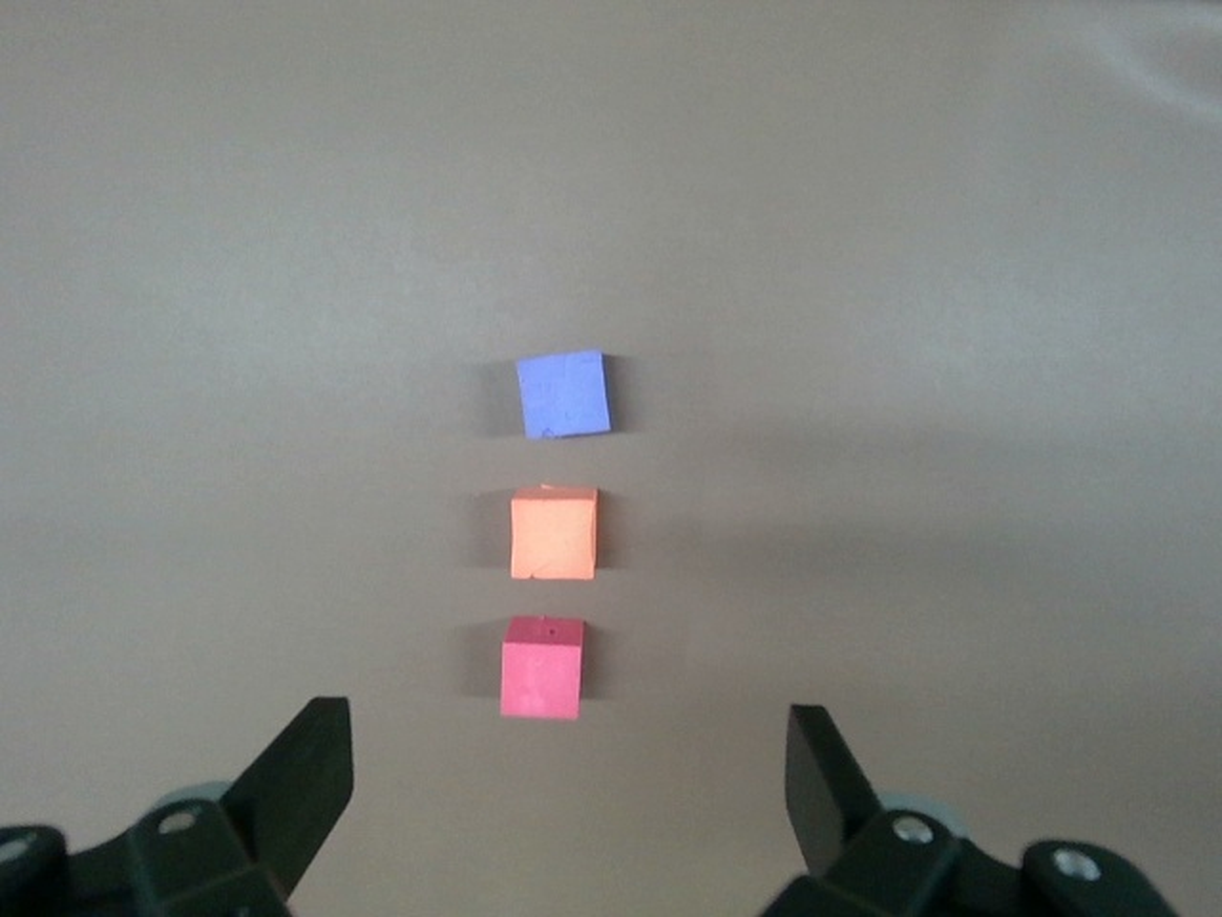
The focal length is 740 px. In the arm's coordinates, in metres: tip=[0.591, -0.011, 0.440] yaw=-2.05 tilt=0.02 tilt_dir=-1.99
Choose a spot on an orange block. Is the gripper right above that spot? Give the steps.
Orange block: at (554, 516)
Spot straight below the gripper: (592, 506)
Gap right in the picture ≈ -0.028 m
Gap up in the picture ≈ -0.007 m
Picture right, in the arm's axes = (cos(yaw), sin(yaw)) = (cos(-2.05), sin(-2.05)) = (-0.461, -0.887)
Picture up, in the arm's axes = (-sin(yaw), cos(yaw)) = (0.887, -0.461)
Move = gap right × picture right + gap up × picture up = -0.028 × (-0.461, -0.887) + (-0.007) × (0.887, -0.461) = (0.007, 0.028) m
Target = tip + move = (0.591, -0.011) + (0.007, 0.028) = (0.598, 0.017) m
Distance to move = √(0.007² + 0.028²) = 0.029 m
Lined up (within 0.02 m)? 0.029 ≥ 0.02, so no
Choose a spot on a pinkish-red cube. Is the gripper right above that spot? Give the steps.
Pinkish-red cube: at (541, 650)
Spot straight below the gripper: (592, 506)
Gap right in the picture ≈ -0.042 m
Gap up in the picture ≈ -0.111 m
Picture right, in the arm's axes = (cos(yaw), sin(yaw)) = (cos(-2.05), sin(-2.05)) = (-0.461, -0.887)
Picture up, in the arm's axes = (-sin(yaw), cos(yaw)) = (0.887, -0.461)
Move = gap right × picture right + gap up × picture up = -0.042 × (-0.461, -0.887) + (-0.111) × (0.887, -0.461) = (-0.079, 0.088) m
Target = tip + move = (0.591, -0.011) + (-0.079, 0.088) = (0.512, 0.077) m
Distance to move = √((-0.079)² + 0.088²) = 0.118 m
Lined up (within 0.02 m)? 0.118 ≥ 0.02, so no
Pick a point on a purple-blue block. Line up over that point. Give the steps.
Purple-blue block: at (562, 383)
Spot straight below the gripper: (592, 506)
Gap right in the picture ≈ -0.020 m
Gap up in the picture ≈ 0.091 m
Picture right, in the arm's axes = (cos(yaw), sin(yaw)) = (cos(-2.05), sin(-2.05)) = (-0.461, -0.887)
Picture up, in the arm's axes = (-sin(yaw), cos(yaw)) = (0.887, -0.461)
Move = gap right × picture right + gap up × picture up = -0.020 × (-0.461, -0.887) + 0.091 × (0.887, -0.461) = (0.090, -0.024) m
Target = tip + move = (0.591, -0.011) + (0.090, -0.024) = (0.681, -0.035) m
Distance to move = √(0.090² + (-0.024)²) = 0.093 m
Lined up already (within 0.02 m)? 0.093 ≥ 0.02, so no
